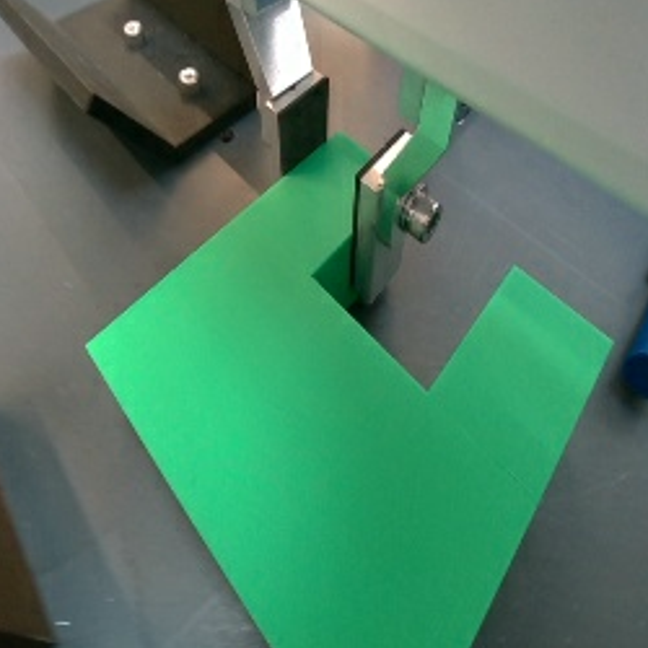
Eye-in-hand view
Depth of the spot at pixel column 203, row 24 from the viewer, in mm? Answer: 206 mm
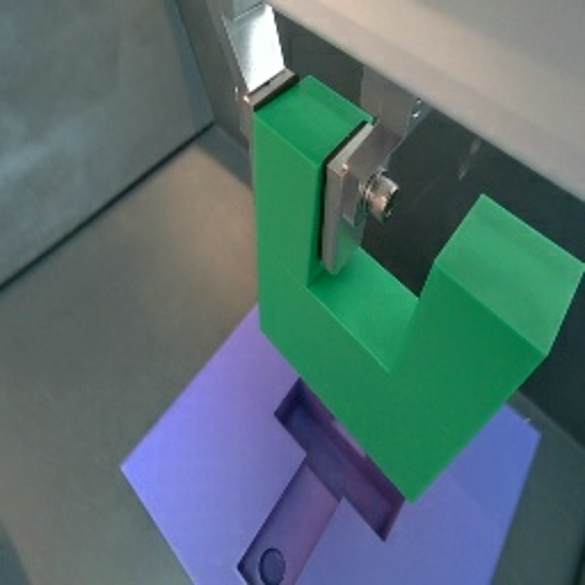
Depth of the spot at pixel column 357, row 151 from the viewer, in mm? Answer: 111 mm
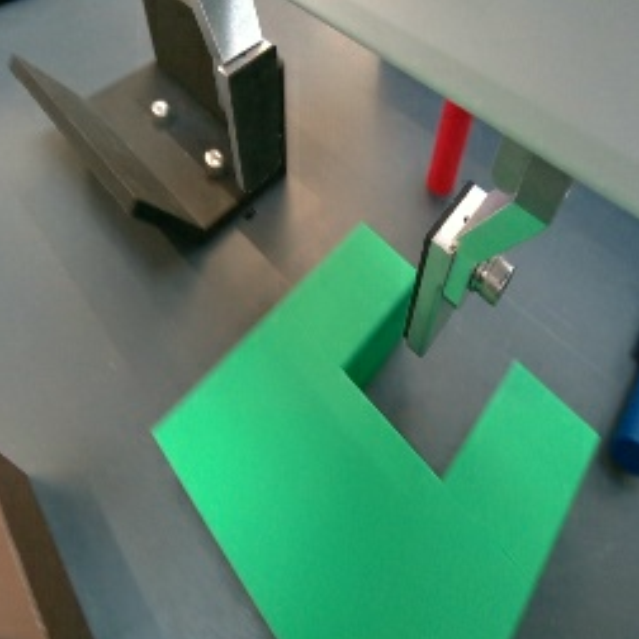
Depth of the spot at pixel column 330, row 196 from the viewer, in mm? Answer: 214 mm
